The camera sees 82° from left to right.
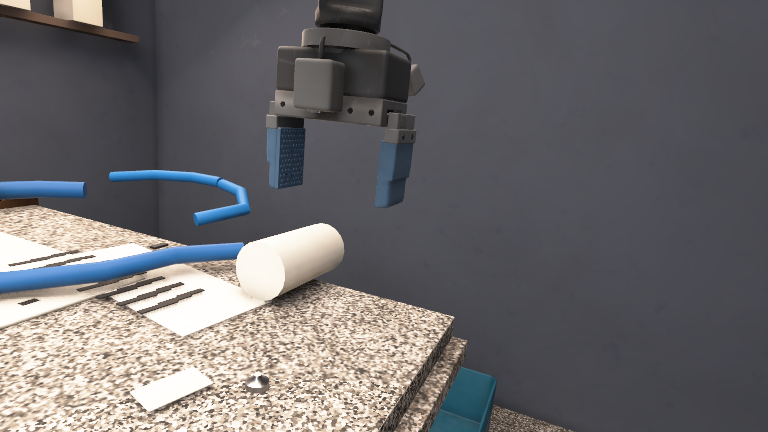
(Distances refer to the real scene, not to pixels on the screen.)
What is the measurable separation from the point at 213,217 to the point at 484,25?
3.836ft

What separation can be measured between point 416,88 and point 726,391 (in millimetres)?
1726

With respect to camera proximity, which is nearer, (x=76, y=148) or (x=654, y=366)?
(x=654, y=366)

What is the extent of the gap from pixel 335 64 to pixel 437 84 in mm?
1487

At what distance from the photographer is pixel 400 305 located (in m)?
0.856

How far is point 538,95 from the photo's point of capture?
1583 mm

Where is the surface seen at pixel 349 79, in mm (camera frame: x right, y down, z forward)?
(-26, -101, 326)

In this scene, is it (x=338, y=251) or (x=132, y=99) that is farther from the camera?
(x=132, y=99)

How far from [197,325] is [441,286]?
1284 mm

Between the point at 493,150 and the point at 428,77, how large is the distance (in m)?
0.385

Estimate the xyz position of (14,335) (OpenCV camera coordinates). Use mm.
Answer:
(-527, 170, 628)

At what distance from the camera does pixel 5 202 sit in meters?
1.229

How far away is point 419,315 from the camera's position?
2.694 ft

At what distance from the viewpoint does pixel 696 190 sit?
1.443 m

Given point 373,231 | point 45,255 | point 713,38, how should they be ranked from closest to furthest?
point 45,255, point 713,38, point 373,231

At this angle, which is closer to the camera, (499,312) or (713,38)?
(713,38)

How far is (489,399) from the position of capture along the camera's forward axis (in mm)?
1519

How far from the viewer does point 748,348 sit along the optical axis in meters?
1.459

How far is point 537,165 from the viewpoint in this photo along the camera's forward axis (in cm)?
162.4

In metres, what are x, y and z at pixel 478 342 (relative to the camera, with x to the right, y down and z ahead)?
(0.393, 0.526, 1.832)

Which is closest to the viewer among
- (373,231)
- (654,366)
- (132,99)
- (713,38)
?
(713,38)

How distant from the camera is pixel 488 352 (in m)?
1.822

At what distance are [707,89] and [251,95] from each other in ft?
5.870
